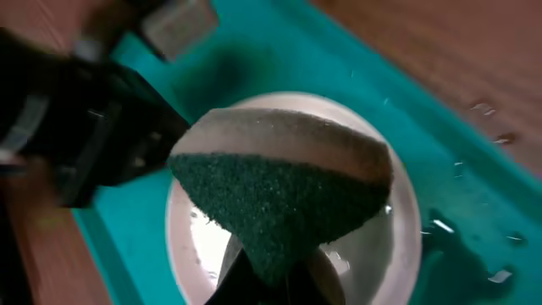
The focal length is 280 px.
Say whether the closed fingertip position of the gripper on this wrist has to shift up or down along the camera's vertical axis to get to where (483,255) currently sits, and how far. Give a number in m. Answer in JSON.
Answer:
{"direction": "down", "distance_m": 0.025}

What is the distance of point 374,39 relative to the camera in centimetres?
20.2

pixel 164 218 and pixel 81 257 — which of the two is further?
pixel 81 257

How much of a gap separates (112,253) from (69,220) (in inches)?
3.29

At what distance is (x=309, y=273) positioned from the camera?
0.221 ft

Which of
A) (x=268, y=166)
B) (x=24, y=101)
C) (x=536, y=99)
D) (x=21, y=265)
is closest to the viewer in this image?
(x=268, y=166)

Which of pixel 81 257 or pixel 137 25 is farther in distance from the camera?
pixel 81 257

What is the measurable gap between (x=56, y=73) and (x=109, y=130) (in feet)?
0.12

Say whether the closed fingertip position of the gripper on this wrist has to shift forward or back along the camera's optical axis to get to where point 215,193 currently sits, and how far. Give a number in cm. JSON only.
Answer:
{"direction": "back", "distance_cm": 2.5}

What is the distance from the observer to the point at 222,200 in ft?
0.23

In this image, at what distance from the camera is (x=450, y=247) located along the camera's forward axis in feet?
0.54

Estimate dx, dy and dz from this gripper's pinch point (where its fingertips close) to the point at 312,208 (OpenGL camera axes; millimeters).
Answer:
(10, 21, 30)

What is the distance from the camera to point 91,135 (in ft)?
0.44

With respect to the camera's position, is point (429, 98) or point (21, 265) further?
point (21, 265)

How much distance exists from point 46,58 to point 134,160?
0.212ft

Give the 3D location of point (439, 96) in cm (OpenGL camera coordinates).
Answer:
(11.3, 3.7, -18.0)

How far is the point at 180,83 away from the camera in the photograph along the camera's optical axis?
267 mm

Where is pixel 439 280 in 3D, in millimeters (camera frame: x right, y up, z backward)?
(103, -77, -164)

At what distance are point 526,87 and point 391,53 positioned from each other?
3.16 inches

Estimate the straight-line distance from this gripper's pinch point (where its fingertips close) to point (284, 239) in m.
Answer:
0.03

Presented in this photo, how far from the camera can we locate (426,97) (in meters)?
0.18

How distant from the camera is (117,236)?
272 millimetres

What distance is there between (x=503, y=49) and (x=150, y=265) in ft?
1.04

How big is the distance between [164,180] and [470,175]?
9.42 inches

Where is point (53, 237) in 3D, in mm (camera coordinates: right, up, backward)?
(-246, -99, -311)

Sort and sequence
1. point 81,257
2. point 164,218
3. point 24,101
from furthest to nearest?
point 81,257
point 164,218
point 24,101

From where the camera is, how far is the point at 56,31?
1.202 ft
